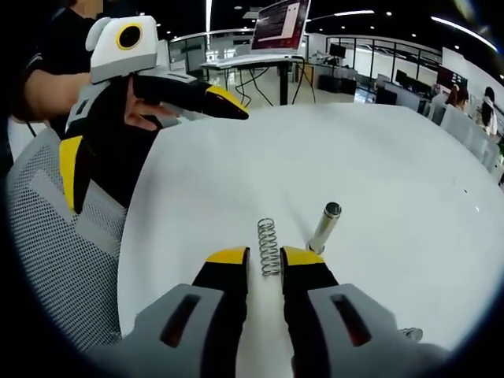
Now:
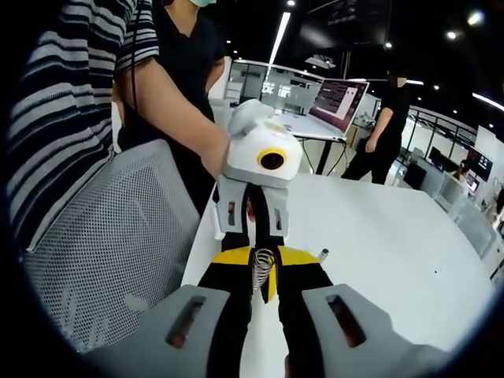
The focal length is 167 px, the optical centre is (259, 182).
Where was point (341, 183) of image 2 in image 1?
[310, 108]
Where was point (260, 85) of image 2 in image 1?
[203, 56]
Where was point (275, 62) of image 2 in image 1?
[212, 28]
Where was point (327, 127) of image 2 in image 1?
[275, 52]
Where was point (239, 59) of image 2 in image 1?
[175, 38]
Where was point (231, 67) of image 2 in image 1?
[169, 48]
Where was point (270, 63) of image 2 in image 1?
[207, 31]
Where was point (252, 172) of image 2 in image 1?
moved
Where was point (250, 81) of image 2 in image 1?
[192, 55]
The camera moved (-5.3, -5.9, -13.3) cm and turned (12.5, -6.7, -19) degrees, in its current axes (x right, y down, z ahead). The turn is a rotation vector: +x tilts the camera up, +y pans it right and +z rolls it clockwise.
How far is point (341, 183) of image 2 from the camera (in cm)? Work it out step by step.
Same point in image 1: (310, 108)
Lens distortion: too large to triangulate
Depth ≈ 61.6 cm
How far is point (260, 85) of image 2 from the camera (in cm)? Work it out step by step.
Same point in image 1: (203, 56)
Lens distortion: too large to triangulate
Depth ≈ 464.0 cm
